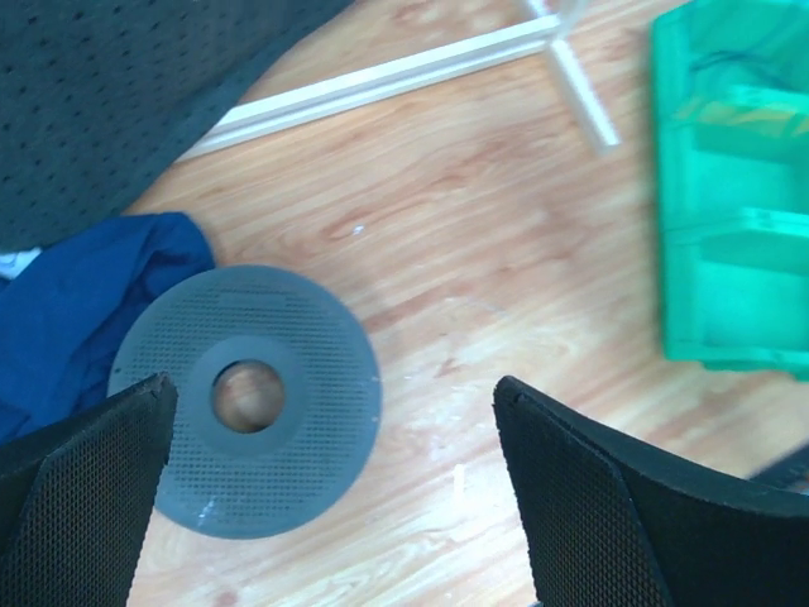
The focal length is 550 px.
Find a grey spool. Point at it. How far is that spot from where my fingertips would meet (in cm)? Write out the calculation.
Where the fingertips would meet: pixel (331, 377), depth ≈ 14.9 cm
Grey spool: pixel (248, 483), depth ≈ 38.7 cm
Ahead = object depth − fingertip depth = 38.7 − 14.9 = 23.8 cm
Right of the fingertips ≈ -6.0 cm
Down from the fingertips ≈ 10.5 cm
Total distance = √(ahead² + right² + down²) = √(23.8² + (-6.0)² + 10.5²) = 26.7 cm
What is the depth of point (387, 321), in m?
0.494
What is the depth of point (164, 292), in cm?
43.5
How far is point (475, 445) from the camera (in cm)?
47.2
